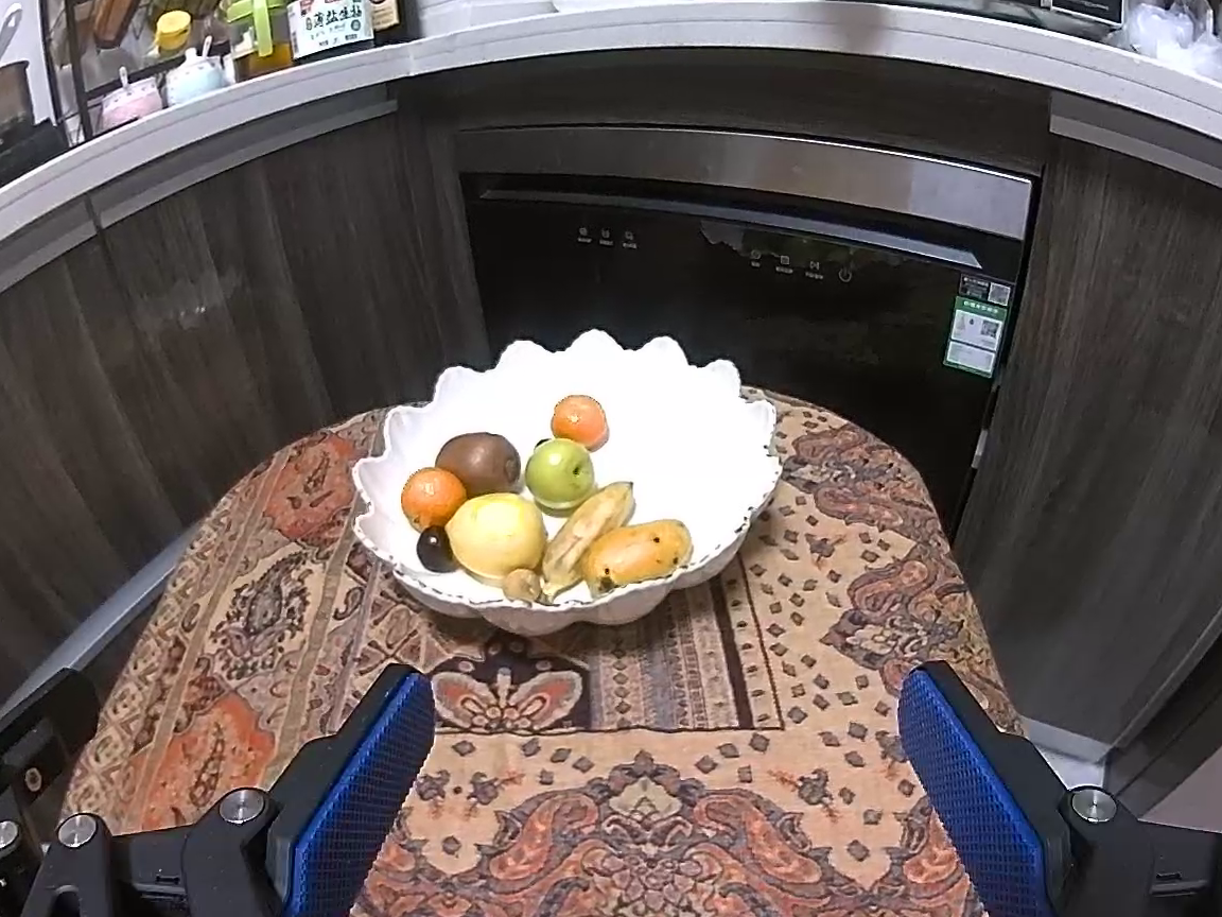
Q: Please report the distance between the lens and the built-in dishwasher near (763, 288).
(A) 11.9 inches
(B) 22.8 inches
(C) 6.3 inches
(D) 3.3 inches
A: (B)
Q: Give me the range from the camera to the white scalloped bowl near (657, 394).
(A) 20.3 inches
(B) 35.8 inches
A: (A)
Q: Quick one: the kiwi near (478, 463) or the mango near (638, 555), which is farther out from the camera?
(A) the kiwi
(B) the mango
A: (A)
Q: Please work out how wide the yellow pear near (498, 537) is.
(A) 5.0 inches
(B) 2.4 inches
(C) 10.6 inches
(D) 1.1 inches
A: (B)
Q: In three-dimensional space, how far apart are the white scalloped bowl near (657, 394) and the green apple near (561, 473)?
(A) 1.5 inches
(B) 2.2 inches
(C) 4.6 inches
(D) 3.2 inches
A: (C)
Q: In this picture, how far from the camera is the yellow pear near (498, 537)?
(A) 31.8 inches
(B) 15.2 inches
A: (B)
